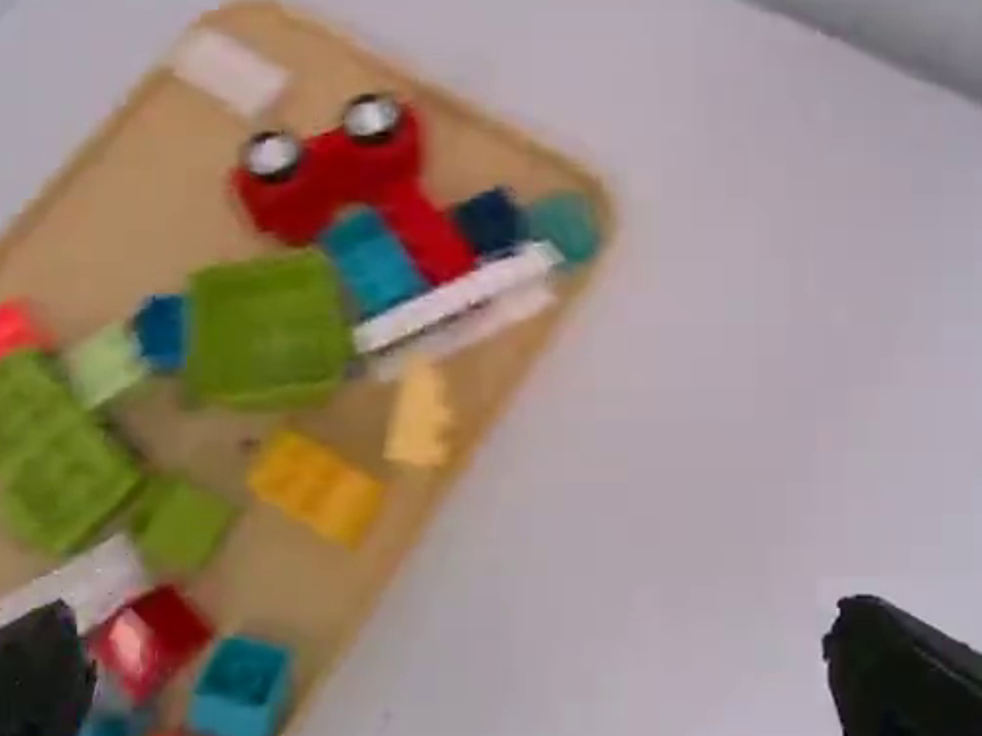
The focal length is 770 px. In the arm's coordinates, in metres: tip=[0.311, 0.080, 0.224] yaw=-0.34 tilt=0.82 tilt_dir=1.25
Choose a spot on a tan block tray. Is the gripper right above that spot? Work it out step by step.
Tan block tray: pixel (124, 219)
Where the gripper would land: (477, 650)
Error right in the image ≈ -0.184 m
Error up in the image ≈ 0.218 m
Image right, in the arm's axes = (cos(yaw), sin(yaw)) = (cos(-0.34), sin(-0.34)) = (0.943, -0.333)
Image up, in the arm's axes = (-sin(yaw), cos(yaw)) = (0.333, 0.943)
Move = error right * image right + error up * image up = -0.184 * (0.943, -0.333) + 0.218 * (0.333, 0.943) = (-0.101, 0.267) m
New position = tip + move = (0.311, 0.080) + (-0.101, 0.267) = (0.210, 0.347) m
Length of the move = sqrt((-0.101)^2 + 0.267^2) = 0.285 m
Lined up (within 0.02 m)? 0.285 >= 0.02, so no
